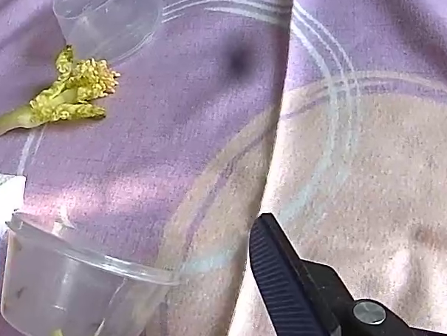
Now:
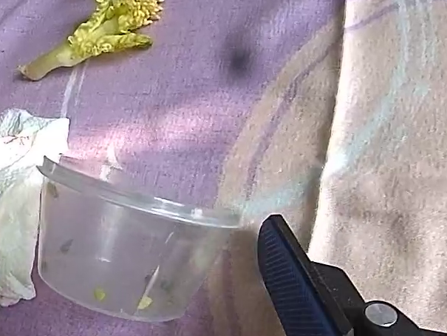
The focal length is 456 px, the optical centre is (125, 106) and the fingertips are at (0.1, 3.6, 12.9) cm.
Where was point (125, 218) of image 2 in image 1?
[77, 270]
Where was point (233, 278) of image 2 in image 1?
[170, 328]
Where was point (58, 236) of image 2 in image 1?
[16, 282]
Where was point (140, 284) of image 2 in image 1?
[89, 328]
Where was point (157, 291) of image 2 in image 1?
[105, 334]
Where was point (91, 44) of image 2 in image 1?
[50, 110]
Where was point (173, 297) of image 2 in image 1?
out of view
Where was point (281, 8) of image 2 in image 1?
[226, 93]
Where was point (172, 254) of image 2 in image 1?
[118, 305]
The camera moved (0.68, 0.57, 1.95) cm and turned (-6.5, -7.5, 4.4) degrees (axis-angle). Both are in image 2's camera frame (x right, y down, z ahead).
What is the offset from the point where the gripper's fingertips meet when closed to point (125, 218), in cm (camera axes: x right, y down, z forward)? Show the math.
Match in image 1: (77, 270)
Lens distortion: too large to triangulate
Depth: about 11.2 cm
Right of the camera = (x - centre x) * depth / focal length = (125 - 125) * 11.2 / 456 = 0.0 cm
Down from the camera = (y - centre y) * depth / focal length = (218 - 106) * 11.2 / 456 = 2.8 cm
Offset = (right, down, depth) - fingertips = (0.0, 2.8, 11.2) - (0.1, 3.6, 12.9) = (-0.1, -0.8, -1.7) cm
Between the fingers? maybe
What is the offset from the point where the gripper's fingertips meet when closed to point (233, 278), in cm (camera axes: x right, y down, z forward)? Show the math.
Match in image 1: (170, 328)
Lens distortion: too large to triangulate
Depth: about 12.0 cm
Right of the camera: about 3.0 cm
Down from the camera: about 4.9 cm
Offset = (right, down, depth) - fingertips = (3.0, 4.9, 12.0) - (0.1, 3.6, 12.9) = (2.9, 1.3, -0.9) cm
Between the fingers? maybe
